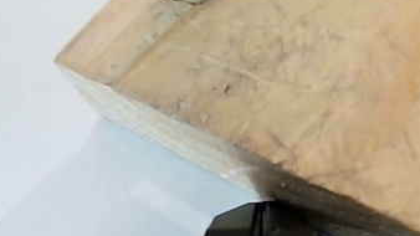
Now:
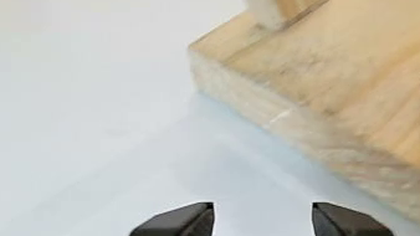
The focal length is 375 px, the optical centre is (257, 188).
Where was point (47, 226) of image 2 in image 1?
out of view
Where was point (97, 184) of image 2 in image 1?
out of view
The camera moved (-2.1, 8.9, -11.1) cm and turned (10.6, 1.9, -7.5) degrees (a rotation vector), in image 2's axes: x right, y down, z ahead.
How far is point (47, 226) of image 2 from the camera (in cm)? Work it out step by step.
Same point in image 1: out of view, so can't triangulate
Depth ≈ 15.8 cm
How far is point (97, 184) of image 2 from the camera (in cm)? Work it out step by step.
Same point in image 1: out of view, so can't triangulate
Depth ≈ 17.0 cm
